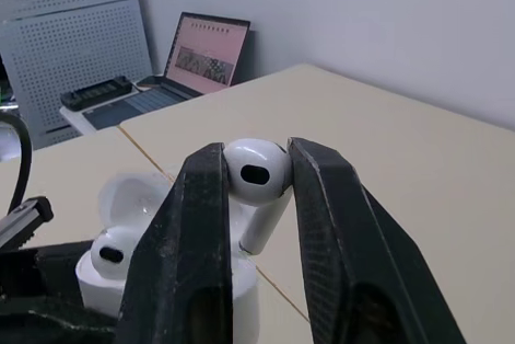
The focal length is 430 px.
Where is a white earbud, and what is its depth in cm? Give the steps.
Location: (258, 164)
Endpoints: (236, 199), (290, 189)
Apparent size = √((290 - 236)² + (199 - 189)²) = 55 px
Actual size ≈ 1.2 cm
Distance = focal length × actual size / apparent size = 430 × 1.2 / 55 = 9.4 cm
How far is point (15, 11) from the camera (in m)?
1.25
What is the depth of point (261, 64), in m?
0.97
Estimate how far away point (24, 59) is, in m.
1.30
